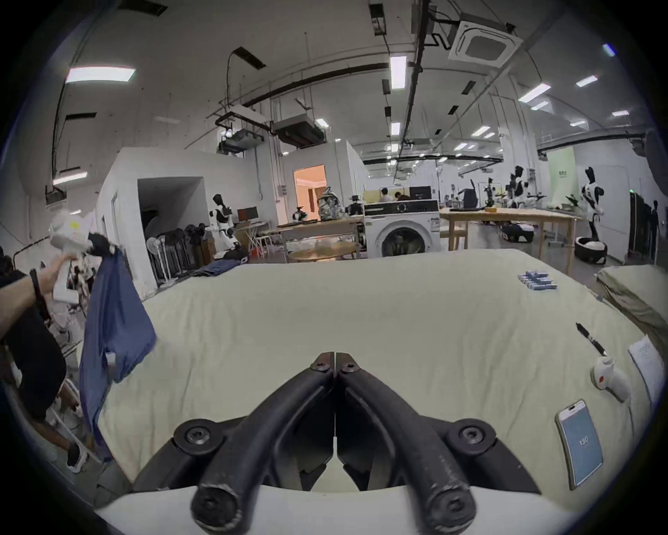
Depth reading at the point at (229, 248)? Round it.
405 cm
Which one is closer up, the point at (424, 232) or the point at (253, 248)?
the point at (424, 232)
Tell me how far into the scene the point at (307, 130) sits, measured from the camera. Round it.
483 cm
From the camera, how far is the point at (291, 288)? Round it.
77 cm
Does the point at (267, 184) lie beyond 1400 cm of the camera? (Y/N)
N
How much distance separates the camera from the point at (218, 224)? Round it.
359 cm
